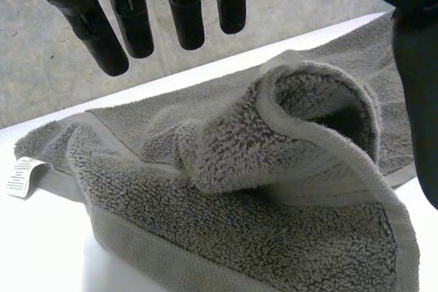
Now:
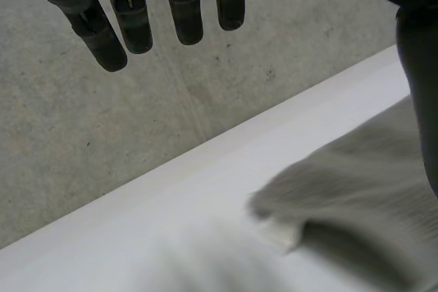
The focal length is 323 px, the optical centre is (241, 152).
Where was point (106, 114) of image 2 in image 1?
[72, 30]
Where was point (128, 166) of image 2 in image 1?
[90, 86]
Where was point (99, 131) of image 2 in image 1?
[64, 46]
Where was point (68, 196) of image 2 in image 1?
[28, 104]
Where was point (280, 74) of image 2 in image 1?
[252, 22]
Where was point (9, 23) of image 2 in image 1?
out of view
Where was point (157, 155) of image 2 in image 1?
[120, 80]
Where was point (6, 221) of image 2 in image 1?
out of view
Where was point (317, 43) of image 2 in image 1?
out of view
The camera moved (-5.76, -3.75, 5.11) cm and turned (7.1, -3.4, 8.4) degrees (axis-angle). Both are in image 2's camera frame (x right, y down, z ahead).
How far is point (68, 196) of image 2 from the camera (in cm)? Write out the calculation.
Same point in image 1: (28, 104)
Lens distortion: small
Corrected for the turn = (28, 104) rotated by (-7.1, 3.4, -8.4) degrees = (54, 174)
Parallax in y = 174 - 196 = -22 px
Pixels from centre = 174 - 152 = 22 px
Depth = (focal length * move down - pixels from centre * move ahead) / parallax = (323 * (-3.75) - 22 * 5.11) / (-22) = (-1211.25 - 112.42) / (-22) = -1323.67 / (-22) = 60.2 cm
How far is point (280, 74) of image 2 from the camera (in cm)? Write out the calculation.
Same point in image 1: (252, 22)
Lens distortion: small
Corrected for the turn = (252, 22) rotated by (-7.1, 3.4, -8.4) degrees = (255, 65)
Parallax in x = 255 - 280 = -25 px
Pixels from centre = 255 - 241 = 14 px
Depth = (focal length * move right - pixels from centre * move ahead) / parallax = (323 * (-5.76) - 14 * 5.11) / (-25) = (-1860.48 - 71.54) / (-25) = -1932.02 / (-25) = 77.3 cm
